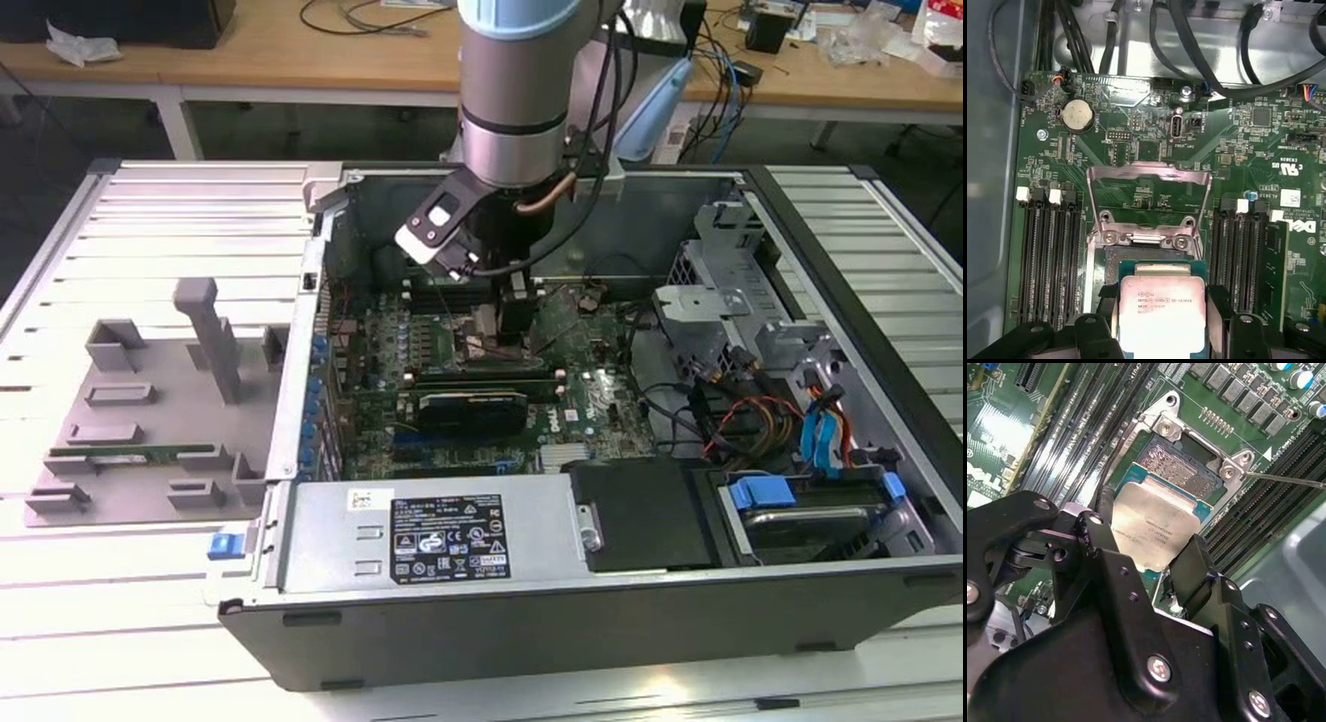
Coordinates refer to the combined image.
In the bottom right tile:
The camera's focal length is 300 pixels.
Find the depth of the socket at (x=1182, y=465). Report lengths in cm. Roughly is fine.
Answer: 18
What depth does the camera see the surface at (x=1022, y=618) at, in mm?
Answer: 218
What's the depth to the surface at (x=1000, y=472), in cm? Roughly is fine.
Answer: 17
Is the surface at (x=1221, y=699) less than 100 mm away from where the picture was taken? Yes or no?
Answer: yes
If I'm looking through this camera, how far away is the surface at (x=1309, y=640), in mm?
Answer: 164
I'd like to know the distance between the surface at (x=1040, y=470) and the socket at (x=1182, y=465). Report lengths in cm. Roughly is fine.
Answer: 9
